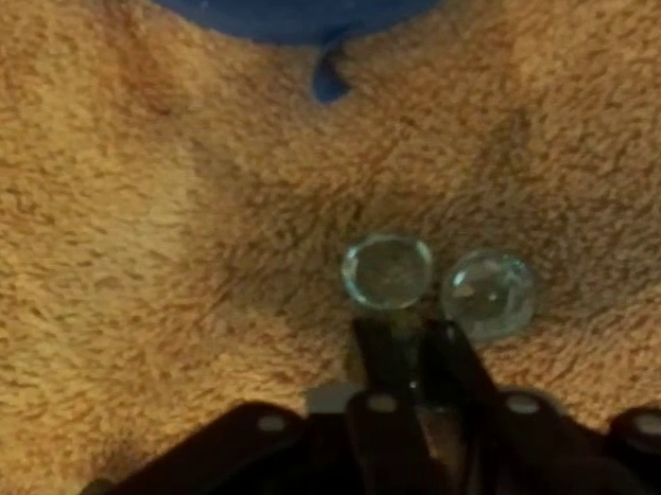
Estimate depth: the brown tablecloth near (3, 118).
15.8 cm
Quick sanity check: the surface at (202, 346) more than 30 cm out from the camera?
nope
Give an estimate of the distance between the brown tablecloth near (3, 118) and the surface at (202, 346).
6.3 cm
Could you work out the distance between the surface at (293, 134) and the surface at (375, 92)?
1.9 cm
Please report the distance between the lens and the surface at (55, 282).
16.3 cm
